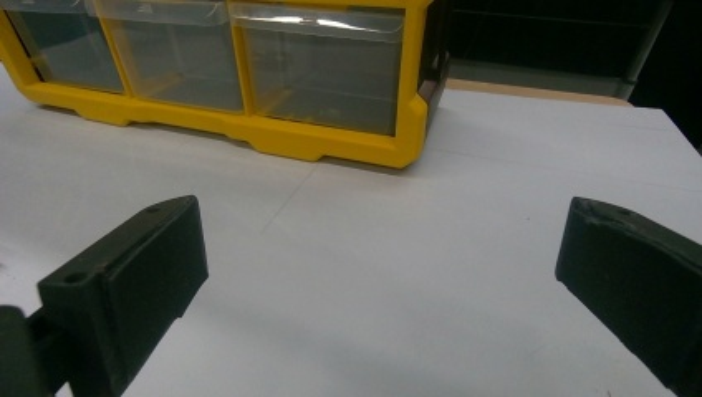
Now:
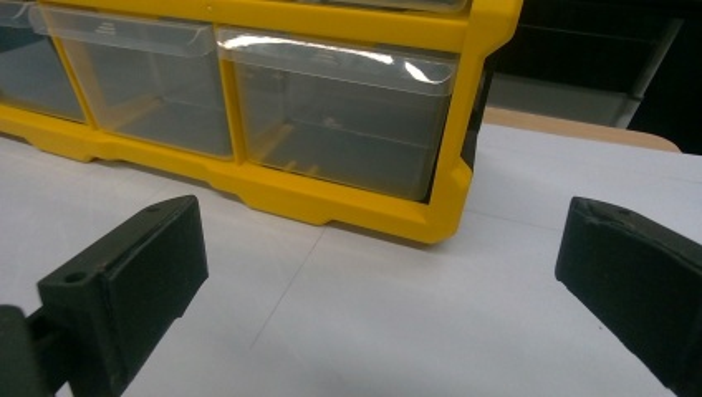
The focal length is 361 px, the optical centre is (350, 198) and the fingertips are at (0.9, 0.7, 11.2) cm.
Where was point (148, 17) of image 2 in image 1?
out of view
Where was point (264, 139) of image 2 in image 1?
[268, 98]
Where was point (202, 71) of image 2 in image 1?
[218, 51]
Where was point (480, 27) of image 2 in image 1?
out of view
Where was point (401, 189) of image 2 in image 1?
[376, 126]
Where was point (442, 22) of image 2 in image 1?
out of view
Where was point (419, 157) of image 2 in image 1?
[388, 101]
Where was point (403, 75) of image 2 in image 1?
[366, 28]
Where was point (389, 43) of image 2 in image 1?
[355, 5]
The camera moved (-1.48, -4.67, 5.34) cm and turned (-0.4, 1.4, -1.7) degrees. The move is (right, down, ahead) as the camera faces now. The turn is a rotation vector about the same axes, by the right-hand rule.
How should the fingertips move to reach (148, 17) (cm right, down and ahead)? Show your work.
Same point in image 1: out of view, so can't triangulate
Depth by eye ~ 18.7 cm
Right of the camera ~ -10.6 cm
Down from the camera ~ -9.5 cm
From the fingertips = (right, down, depth) - fingertips = (-10.6, -9.5, 18.7) - (0.9, 0.7, 11.2) = (-11.5, -10.2, 7.5) cm
If I closed now, would that point be between the fingertips? no
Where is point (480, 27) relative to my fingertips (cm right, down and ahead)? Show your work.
Same point in image 1: out of view, so can't triangulate
Depth by eye ~ 13.1 cm
Right of the camera = (x - centre x) * depth / focal length = (480 - 350) * 13.1 / 361 = 4.7 cm
Down from the camera = (y - centre y) * depth / focal length = (27 - 198) * 13.1 / 361 = -6.2 cm
From the fingertips = (right, down, depth) - fingertips = (4.7, -6.2, 13.1) - (0.9, 0.7, 11.2) = (3.8, -6.9, 1.9) cm
If I closed now, would that point be between the fingertips? no
